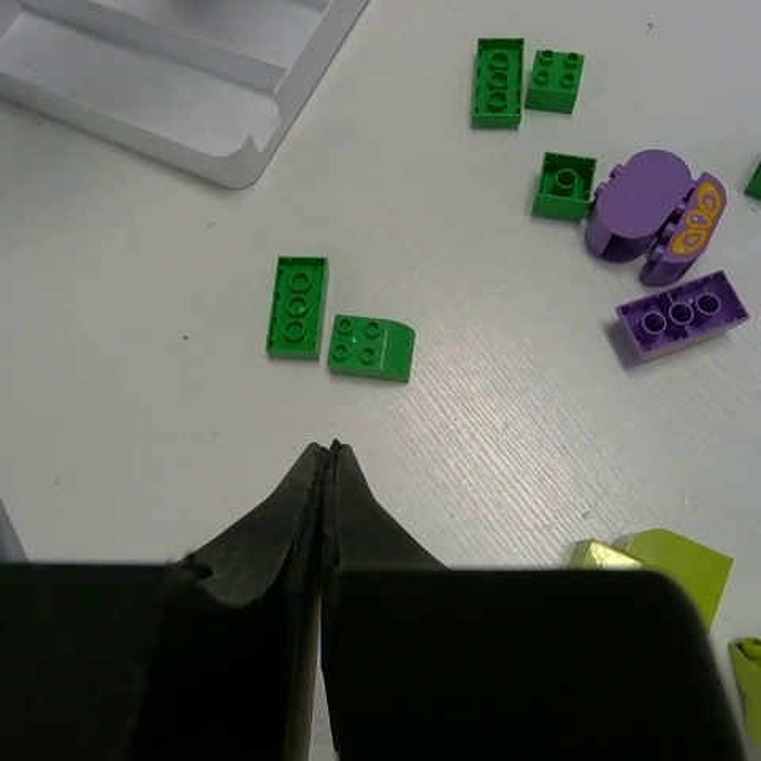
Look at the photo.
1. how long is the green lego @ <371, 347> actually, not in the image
Approximately 49 mm
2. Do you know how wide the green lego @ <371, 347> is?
Approximately 34 mm
